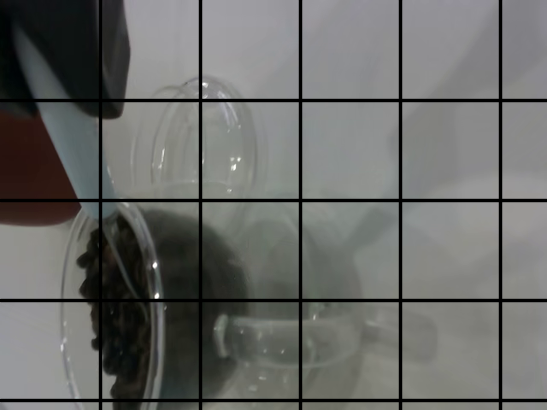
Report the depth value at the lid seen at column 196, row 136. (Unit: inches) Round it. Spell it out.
Eleven inches
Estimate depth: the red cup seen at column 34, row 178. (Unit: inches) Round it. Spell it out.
Fourteen inches
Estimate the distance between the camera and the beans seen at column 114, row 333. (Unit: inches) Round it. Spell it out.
Eight inches
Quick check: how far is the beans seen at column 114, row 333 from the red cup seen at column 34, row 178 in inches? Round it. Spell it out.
Eight inches
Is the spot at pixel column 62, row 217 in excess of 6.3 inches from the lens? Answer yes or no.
Yes
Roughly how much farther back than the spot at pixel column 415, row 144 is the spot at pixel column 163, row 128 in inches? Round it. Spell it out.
Five inches
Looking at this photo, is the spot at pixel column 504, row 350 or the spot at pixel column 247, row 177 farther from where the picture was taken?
The spot at pixel column 247, row 177
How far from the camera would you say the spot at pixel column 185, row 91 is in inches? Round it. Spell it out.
Twelve inches
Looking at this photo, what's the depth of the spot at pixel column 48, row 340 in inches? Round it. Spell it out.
Eighteen inches
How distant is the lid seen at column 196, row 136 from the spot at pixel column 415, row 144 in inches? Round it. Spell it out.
Five inches
